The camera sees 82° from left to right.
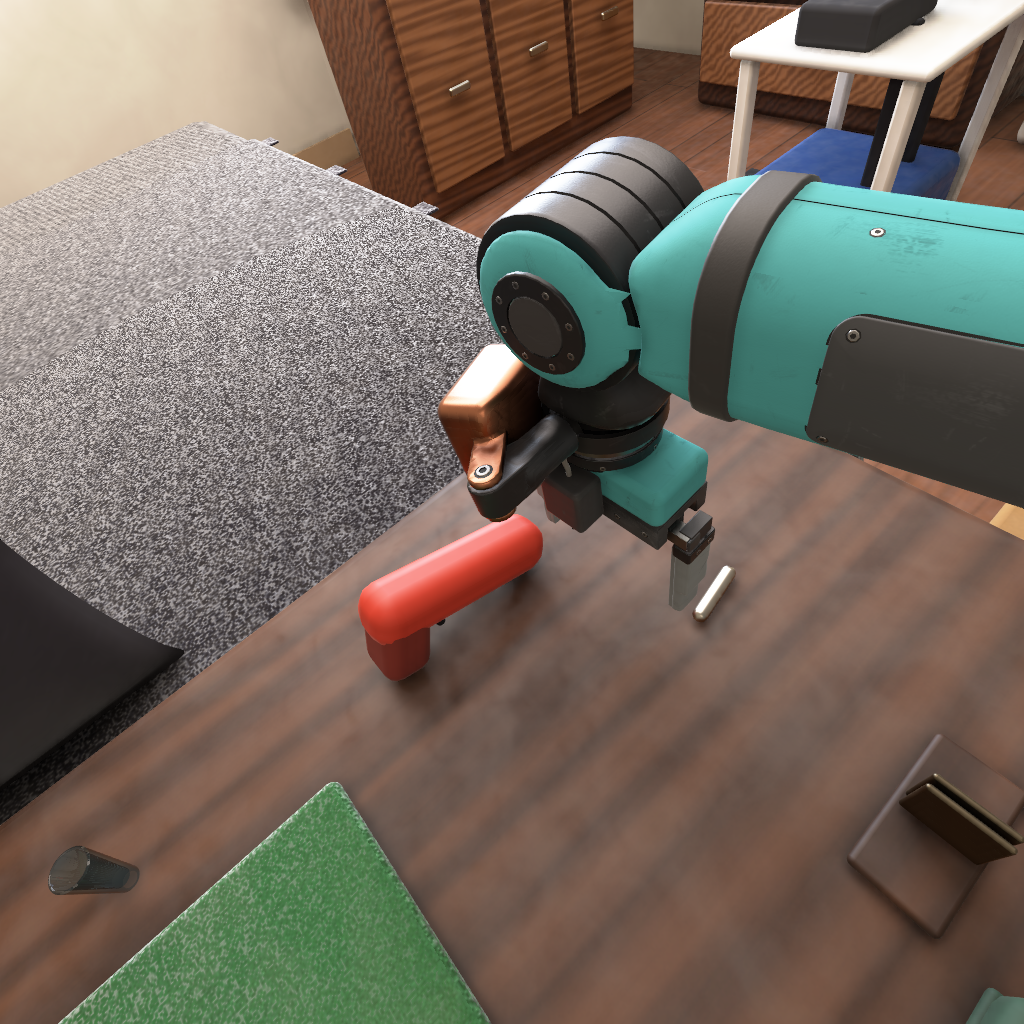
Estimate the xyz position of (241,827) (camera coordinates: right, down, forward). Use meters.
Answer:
(-0.190, 0.221, 0.410)

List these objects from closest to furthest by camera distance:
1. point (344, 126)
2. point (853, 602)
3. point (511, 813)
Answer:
point (511, 813) → point (853, 602) → point (344, 126)

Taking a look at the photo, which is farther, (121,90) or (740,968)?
(121,90)

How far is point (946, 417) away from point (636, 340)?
0.105 metres

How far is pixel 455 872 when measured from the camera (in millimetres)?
372

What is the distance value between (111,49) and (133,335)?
218.7 cm

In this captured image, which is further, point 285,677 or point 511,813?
point 285,677

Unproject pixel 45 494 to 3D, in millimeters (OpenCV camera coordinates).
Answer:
(-685, -26, 859)

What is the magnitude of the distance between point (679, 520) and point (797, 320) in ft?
0.564

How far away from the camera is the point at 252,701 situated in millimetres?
468

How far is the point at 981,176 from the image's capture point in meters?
2.089

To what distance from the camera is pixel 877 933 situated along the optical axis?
320mm

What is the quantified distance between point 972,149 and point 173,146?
2531 mm

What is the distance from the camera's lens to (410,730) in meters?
0.432

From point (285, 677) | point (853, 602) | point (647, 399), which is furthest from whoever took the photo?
point (285, 677)

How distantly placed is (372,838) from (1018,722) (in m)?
0.419

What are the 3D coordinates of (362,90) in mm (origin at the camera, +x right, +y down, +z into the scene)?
(-596, -1682, 2334)

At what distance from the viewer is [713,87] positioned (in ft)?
8.969

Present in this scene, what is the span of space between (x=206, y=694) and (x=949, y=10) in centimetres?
226.1

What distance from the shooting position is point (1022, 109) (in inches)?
91.26

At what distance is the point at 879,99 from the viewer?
2.257 meters

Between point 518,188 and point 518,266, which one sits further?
point 518,188

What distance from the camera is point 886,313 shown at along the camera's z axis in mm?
168
